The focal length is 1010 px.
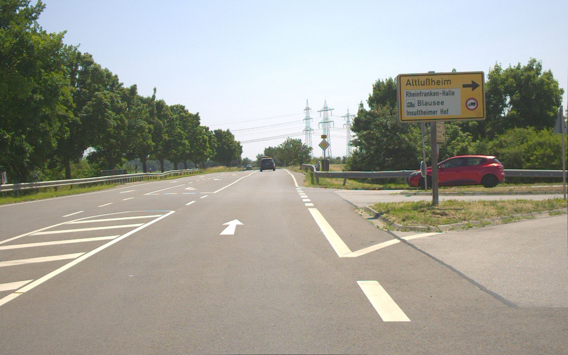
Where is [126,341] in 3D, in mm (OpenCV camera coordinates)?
(-1303, 1394, 8488)

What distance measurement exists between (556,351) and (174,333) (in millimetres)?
3202

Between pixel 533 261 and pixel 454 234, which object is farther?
pixel 454 234

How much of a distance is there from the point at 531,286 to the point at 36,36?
1415 inches

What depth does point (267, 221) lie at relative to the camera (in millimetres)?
24047

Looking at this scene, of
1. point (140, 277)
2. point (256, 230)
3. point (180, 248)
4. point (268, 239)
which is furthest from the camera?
point (256, 230)

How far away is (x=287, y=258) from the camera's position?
1525 cm

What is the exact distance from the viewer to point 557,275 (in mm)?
13052

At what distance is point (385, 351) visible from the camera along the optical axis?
8.04 meters

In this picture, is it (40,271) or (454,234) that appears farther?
(454,234)

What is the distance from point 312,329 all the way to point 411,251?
24.5 feet

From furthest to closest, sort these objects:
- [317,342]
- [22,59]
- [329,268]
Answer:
[22,59]
[329,268]
[317,342]

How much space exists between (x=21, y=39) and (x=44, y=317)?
37.6 m

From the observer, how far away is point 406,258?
598 inches

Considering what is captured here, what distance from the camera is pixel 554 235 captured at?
62.9 ft

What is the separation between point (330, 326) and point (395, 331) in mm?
639

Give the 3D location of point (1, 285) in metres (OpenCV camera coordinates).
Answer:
(-3.34, 1.32, 12.03)

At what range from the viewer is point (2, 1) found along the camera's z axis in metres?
46.7

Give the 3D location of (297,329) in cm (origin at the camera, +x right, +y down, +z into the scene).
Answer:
(14, 138, 906)

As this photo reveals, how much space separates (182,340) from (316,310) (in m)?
1.98

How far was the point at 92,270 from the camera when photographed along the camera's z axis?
45.1 ft

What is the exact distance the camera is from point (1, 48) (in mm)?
45017
